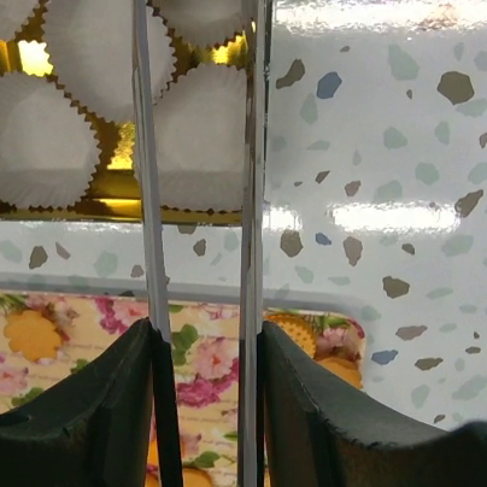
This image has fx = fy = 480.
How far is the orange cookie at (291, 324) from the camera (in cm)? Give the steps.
True size ≈ 3.4 cm
Opposite edges: (277, 312), (314, 344)
Apparent size = √((314 - 277)² + (344 - 312)²) = 49 px
Distance from the camera = focal length × true size / apparent size = 480 × 3.4 / 49 = 33.3 cm
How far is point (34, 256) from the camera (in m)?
0.34
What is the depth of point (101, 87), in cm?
25.6
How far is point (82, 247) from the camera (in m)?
0.33
